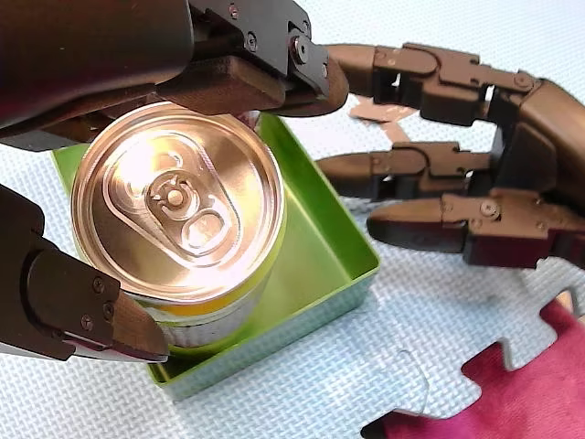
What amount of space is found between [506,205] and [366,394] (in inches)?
4.46

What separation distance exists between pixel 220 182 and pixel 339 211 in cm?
9.9

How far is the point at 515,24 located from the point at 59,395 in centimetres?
40.7

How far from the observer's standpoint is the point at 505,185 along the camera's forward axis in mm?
222

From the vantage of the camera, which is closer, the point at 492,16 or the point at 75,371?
the point at 75,371

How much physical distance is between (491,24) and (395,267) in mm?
232

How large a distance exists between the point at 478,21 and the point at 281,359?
0.297 m

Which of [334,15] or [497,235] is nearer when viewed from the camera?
[497,235]

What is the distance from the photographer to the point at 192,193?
0.190 m

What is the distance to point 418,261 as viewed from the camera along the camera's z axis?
1.008ft

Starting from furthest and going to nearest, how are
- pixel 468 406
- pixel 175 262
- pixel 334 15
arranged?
1. pixel 334 15
2. pixel 468 406
3. pixel 175 262

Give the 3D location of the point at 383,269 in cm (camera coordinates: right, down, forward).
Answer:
(6.7, 1.0, 30.3)

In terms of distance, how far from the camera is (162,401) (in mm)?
278

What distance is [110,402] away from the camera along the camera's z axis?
10.98 inches

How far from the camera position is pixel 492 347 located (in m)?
0.286

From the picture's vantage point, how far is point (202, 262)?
184 millimetres

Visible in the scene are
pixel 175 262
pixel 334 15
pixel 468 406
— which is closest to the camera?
pixel 175 262

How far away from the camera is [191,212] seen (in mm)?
188

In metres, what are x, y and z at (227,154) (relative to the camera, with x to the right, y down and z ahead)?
(-0.007, -0.030, 0.196)

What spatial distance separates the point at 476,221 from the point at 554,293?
0.123 metres

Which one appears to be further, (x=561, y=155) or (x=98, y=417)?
(x=98, y=417)

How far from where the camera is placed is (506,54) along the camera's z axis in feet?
1.274

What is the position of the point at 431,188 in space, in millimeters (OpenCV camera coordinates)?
(79, -26, 257)
